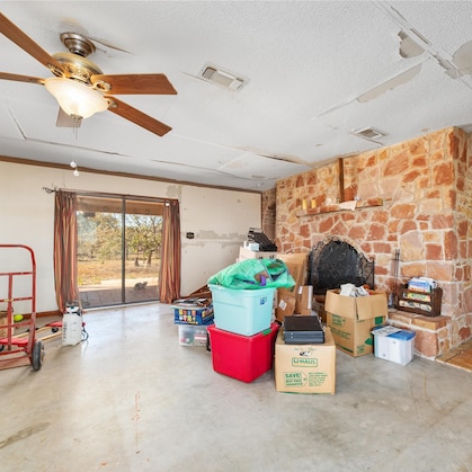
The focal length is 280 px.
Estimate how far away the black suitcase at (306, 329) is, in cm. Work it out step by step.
Opposite edges: (282, 331), (324, 331)
Real span: about 35.6 cm
Span in pixels = 324 - 282 = 42 px
Depth = focal length * real span / span in pixels = 280 * 35.6 / 42 = 237.3 cm
